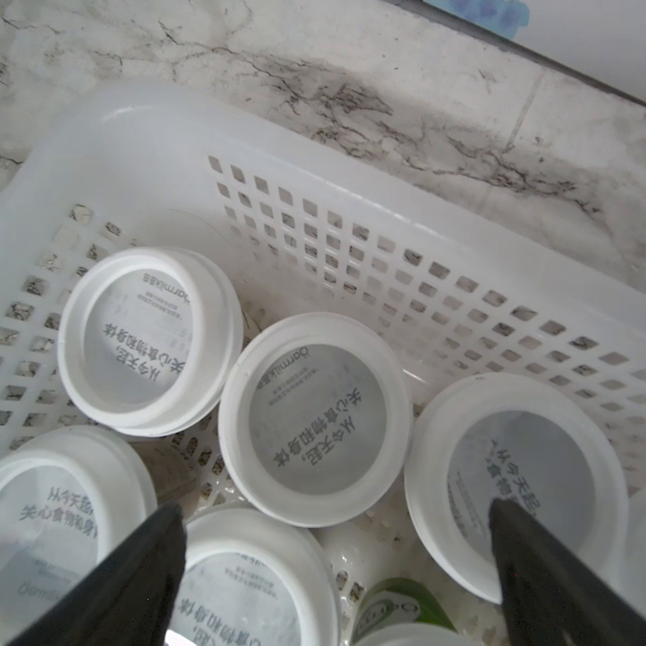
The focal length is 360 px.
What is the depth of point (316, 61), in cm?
24.7
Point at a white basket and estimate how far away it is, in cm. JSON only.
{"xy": [321, 236], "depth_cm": 14.5}
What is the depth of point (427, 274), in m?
0.131
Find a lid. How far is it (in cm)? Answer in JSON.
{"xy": [313, 411], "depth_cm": 12.8}
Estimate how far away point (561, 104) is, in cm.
23.3
